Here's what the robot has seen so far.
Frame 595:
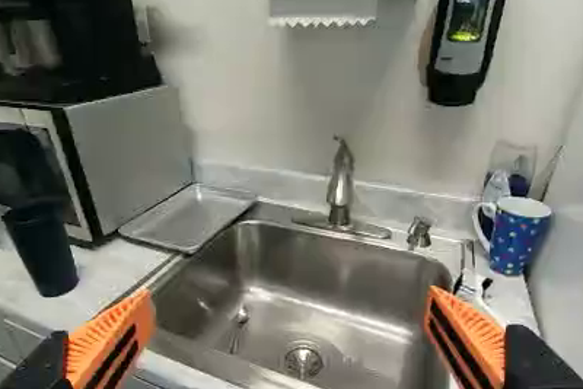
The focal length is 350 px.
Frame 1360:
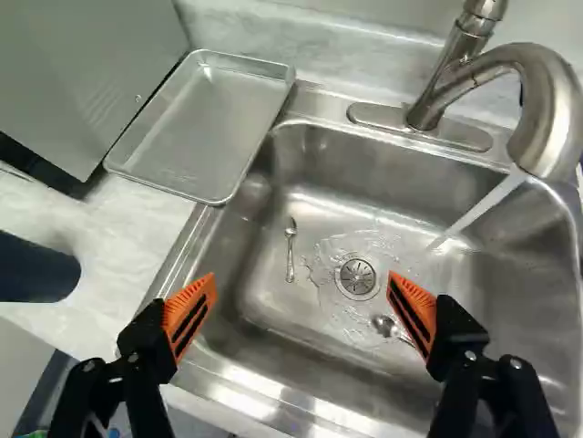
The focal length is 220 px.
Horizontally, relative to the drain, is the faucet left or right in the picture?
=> right
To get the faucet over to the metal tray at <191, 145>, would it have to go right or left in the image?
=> left
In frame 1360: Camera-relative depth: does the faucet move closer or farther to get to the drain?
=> farther
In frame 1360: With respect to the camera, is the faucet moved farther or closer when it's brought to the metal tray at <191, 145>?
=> farther
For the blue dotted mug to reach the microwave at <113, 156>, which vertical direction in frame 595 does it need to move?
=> up
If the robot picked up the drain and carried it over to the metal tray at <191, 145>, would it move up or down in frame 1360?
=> up
